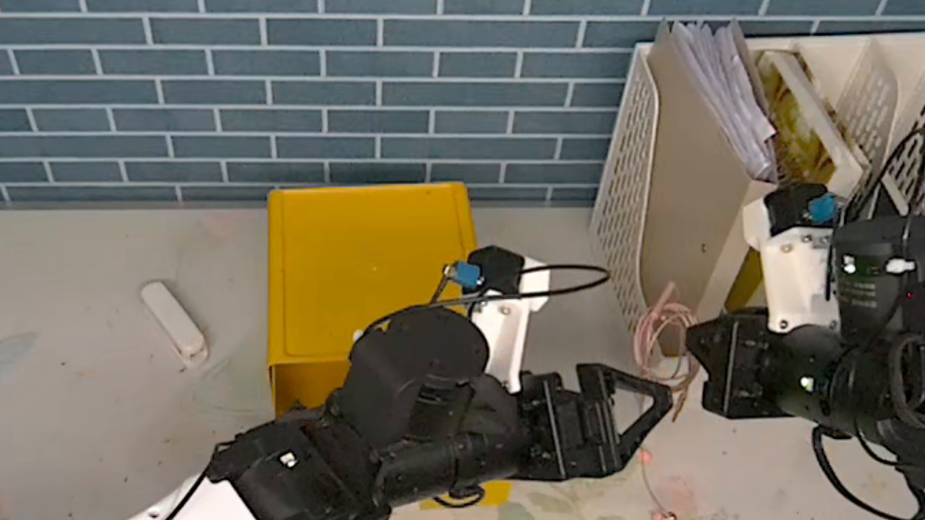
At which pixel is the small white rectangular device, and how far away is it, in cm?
(181, 328), 108.3 cm
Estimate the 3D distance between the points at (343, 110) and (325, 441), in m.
0.655
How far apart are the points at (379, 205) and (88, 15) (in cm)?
39.8
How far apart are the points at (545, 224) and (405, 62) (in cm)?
26.6
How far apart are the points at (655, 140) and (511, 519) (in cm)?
39.1
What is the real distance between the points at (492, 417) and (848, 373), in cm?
20.1
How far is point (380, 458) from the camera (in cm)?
53.2
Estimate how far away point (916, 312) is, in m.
0.507
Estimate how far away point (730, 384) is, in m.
0.620
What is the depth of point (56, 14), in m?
1.066
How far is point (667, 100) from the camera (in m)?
0.964
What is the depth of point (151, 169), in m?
1.233
